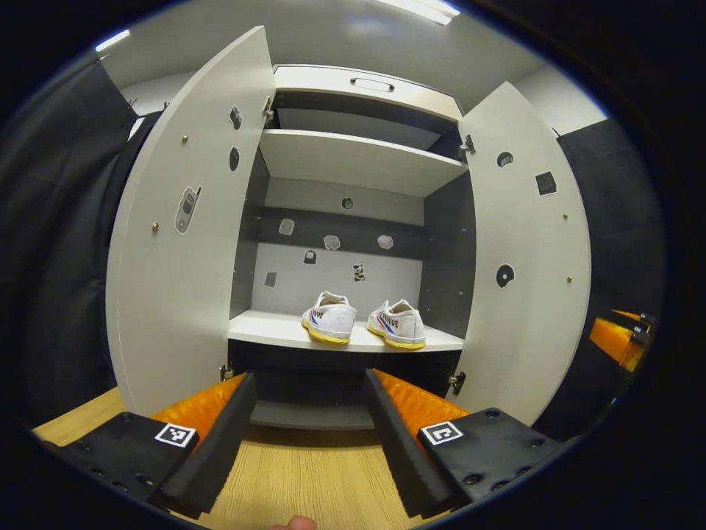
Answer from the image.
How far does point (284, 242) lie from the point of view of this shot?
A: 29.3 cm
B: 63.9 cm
B
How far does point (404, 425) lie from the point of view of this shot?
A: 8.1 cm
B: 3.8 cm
A
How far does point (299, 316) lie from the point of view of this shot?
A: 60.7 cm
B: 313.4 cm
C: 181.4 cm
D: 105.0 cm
A
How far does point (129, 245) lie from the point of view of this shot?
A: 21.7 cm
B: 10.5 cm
B
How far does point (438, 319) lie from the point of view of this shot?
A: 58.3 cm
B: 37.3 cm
A
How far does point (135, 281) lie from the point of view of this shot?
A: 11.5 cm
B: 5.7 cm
A
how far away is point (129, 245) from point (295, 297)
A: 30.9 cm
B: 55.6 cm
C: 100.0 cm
B
